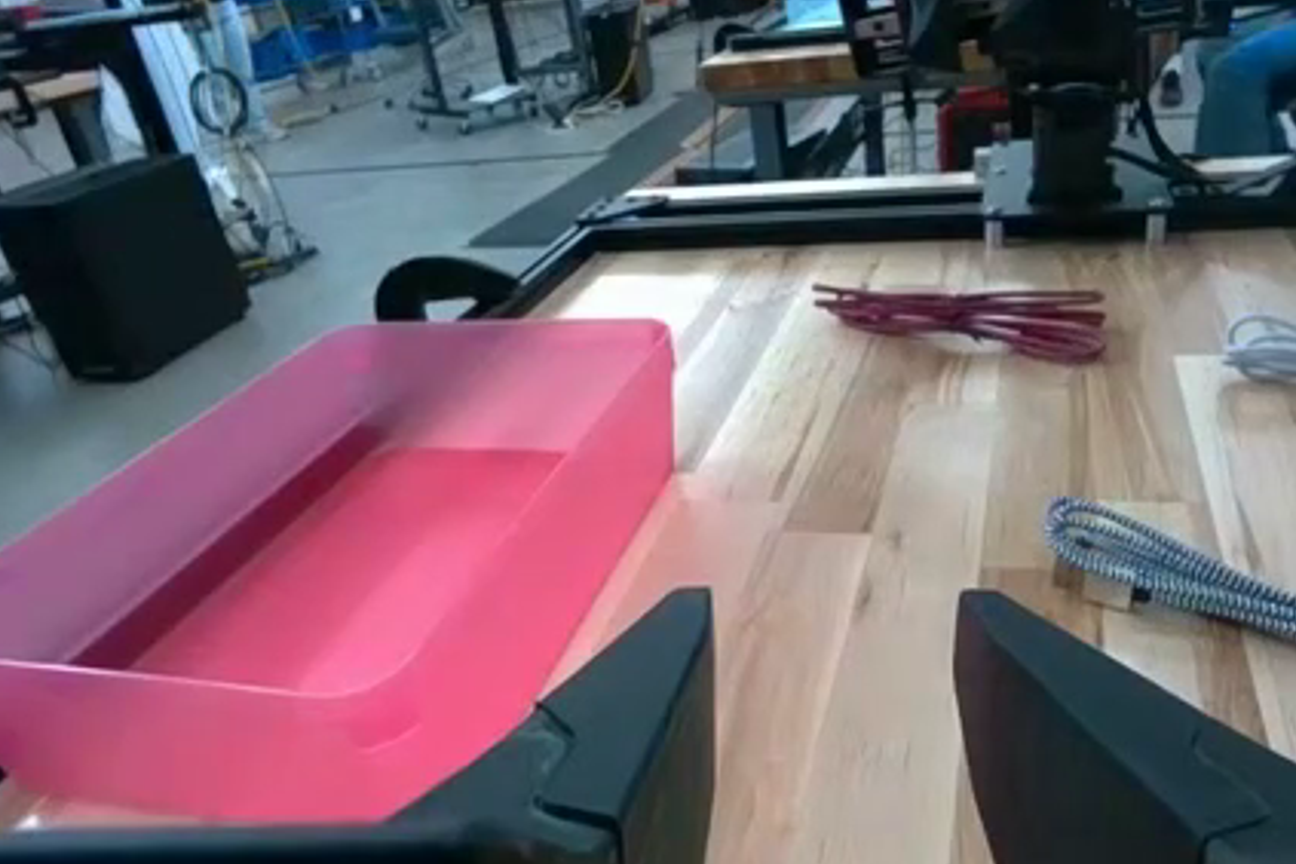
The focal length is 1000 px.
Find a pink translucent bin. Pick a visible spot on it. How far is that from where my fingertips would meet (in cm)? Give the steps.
Where the fingertips would meet: at (863, 642), depth ≈ 11.0 cm
Pink translucent bin: at (304, 583), depth ≈ 40.9 cm
Forward = object depth − fingertip depth = 40.9 − 11.0 = 29.9 cm
Right of the fingertips ≈ -20.3 cm
Down from the fingertips ≈ 2.8 cm
Straight-line distance = √(forward² + right² + down²) = √(29.9² + (-20.3)² + 2.8²) = 36.2 cm
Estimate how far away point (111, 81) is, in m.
3.469
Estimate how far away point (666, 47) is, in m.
5.090
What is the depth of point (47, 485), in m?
2.477
